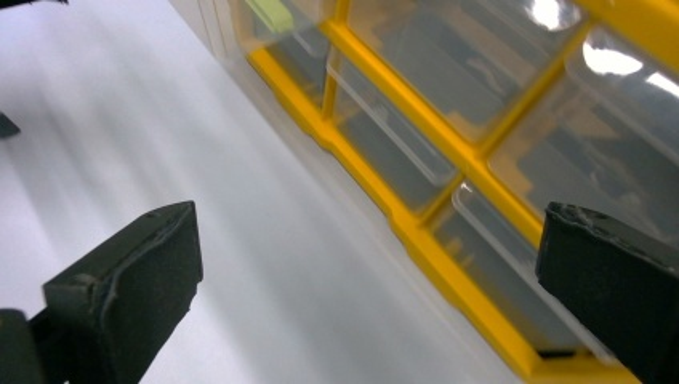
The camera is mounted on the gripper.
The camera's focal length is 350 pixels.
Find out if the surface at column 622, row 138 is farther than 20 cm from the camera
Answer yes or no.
No.
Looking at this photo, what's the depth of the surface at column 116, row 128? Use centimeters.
30.4 cm, roughly.
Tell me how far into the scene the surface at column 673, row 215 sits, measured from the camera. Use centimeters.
Close to 12.5 cm.
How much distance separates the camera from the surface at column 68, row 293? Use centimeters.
Approximately 5.2 cm.
